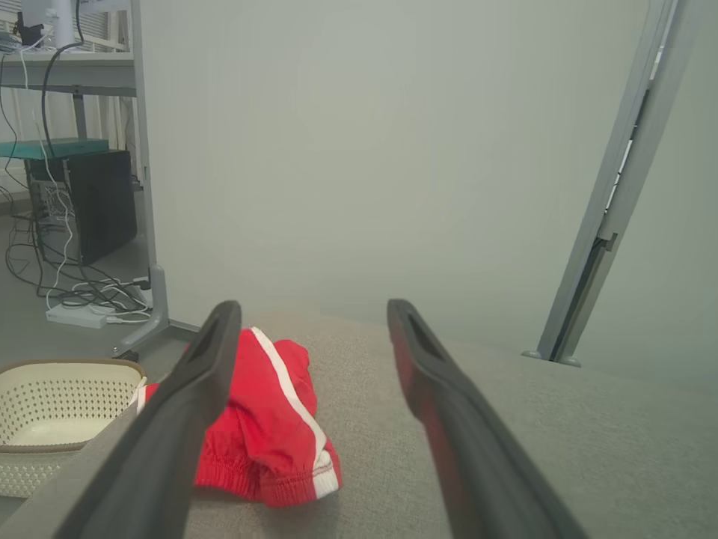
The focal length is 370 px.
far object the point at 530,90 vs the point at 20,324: The point at 20,324.
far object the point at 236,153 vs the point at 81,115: The point at 81,115.
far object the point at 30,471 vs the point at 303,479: The point at 30,471.
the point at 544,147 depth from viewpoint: 69.6 cm.
